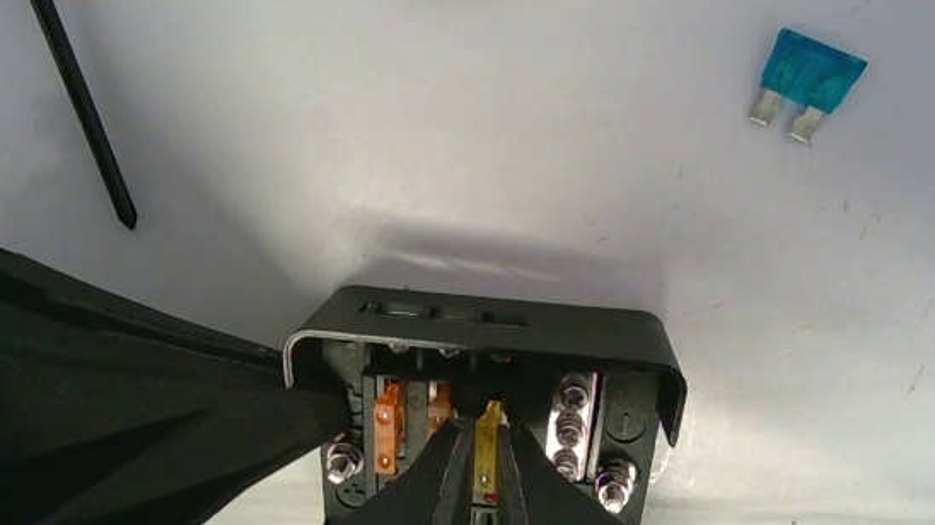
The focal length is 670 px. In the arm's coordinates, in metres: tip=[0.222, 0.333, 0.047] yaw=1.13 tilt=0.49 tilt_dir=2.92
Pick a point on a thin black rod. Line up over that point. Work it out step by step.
Thin black rod: at (65, 60)
Where the gripper would land: (472, 427)
Offset right in the picture ≈ -0.094 m
Offset up in the picture ≈ 0.077 m
Picture right, in the arm's axes = (cos(yaw), sin(yaw)) = (cos(1.13), sin(1.13)) = (0.427, 0.904)
Picture up, in the arm's axes = (-sin(yaw), cos(yaw)) = (-0.904, 0.427)
Move = offset right * picture right + offset up * picture up = -0.094 * (0.427, 0.904) + 0.077 * (-0.904, 0.427) = (-0.110, -0.052) m
Goal = tip + move = (0.222, 0.333) + (-0.110, -0.052) = (0.112, 0.281) m
Length of the move = sqrt((-0.110)^2 + (-0.052)^2) = 0.122 m
Lined up before moving (within 0.02 m)? 0.122 >= 0.02, so no
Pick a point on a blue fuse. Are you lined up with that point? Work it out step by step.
Blue fuse: at (807, 72)
Where the gripper would land: (472, 427)
Offset right in the picture ≈ 0.068 m
Offset up in the picture ≈ 0.074 m
Picture right, in the arm's axes = (cos(yaw), sin(yaw)) = (cos(1.13), sin(1.13)) = (0.427, 0.904)
Picture up, in the arm's axes = (-sin(yaw), cos(yaw)) = (-0.904, 0.427)
Move = offset right * picture right + offset up * picture up = 0.068 * (0.427, 0.904) + 0.074 * (-0.904, 0.427) = (-0.038, 0.093) m
Goal = tip + move = (0.222, 0.333) + (-0.038, 0.093) = (0.184, 0.426) m
Length of the move = sqrt((-0.038)^2 + 0.093^2) = 0.100 m
Lined up (within 0.02 m)? 0.100 >= 0.02, so no
